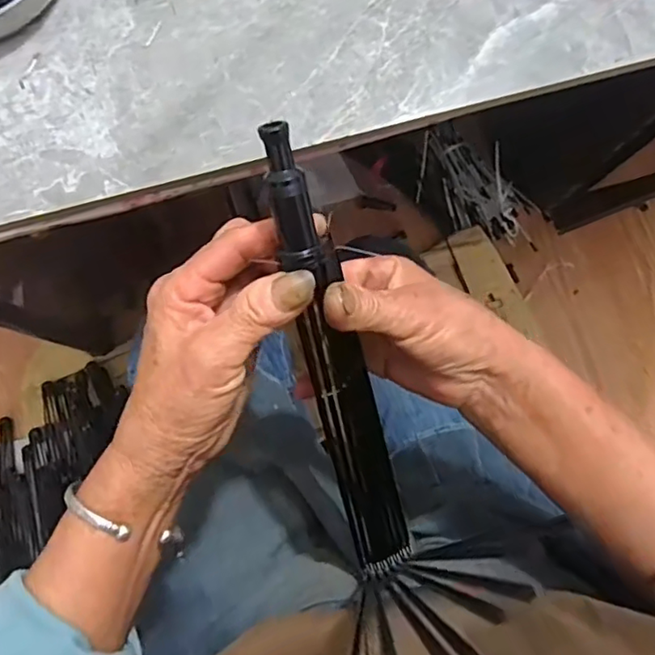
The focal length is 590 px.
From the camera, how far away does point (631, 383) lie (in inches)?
46.15

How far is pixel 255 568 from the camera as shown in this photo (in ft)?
1.554

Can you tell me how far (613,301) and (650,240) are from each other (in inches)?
6.38

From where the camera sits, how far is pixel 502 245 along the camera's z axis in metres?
1.155

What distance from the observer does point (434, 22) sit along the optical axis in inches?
14.86

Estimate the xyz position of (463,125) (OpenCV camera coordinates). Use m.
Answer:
(0.265, -0.393, 1.127)

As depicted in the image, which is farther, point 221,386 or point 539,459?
point 539,459

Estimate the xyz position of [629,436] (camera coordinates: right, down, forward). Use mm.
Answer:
(157, 56, 317)

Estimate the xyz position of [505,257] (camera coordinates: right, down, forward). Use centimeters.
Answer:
(35.0, -13.9, 116.2)

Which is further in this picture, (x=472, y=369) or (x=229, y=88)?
(x=229, y=88)

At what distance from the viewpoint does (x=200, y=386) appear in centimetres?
26.2

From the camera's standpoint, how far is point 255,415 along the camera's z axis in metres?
0.528

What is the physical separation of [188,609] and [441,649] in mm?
251

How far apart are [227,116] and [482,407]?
0.763 feet

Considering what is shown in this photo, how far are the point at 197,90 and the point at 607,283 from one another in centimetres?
104.0

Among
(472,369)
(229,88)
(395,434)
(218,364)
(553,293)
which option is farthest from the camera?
(553,293)

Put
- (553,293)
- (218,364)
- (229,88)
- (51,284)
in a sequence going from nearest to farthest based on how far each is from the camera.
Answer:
1. (218,364)
2. (229,88)
3. (51,284)
4. (553,293)

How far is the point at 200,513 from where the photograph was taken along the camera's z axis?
19.01 inches

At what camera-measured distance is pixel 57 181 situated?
0.353 m

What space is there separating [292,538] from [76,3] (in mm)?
425

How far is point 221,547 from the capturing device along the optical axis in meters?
0.475

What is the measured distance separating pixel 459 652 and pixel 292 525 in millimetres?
245

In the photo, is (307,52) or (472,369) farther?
(307,52)
